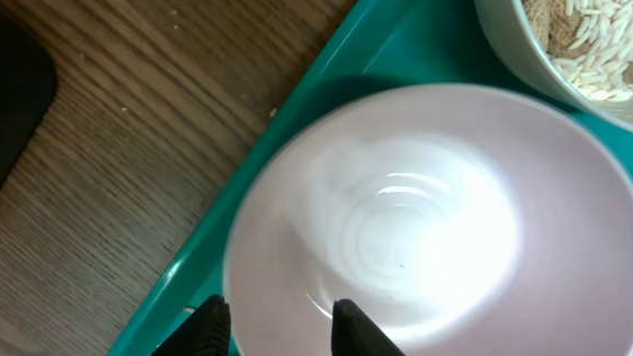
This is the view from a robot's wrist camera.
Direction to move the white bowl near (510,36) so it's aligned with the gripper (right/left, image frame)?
left

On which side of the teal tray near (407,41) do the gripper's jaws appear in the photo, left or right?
left

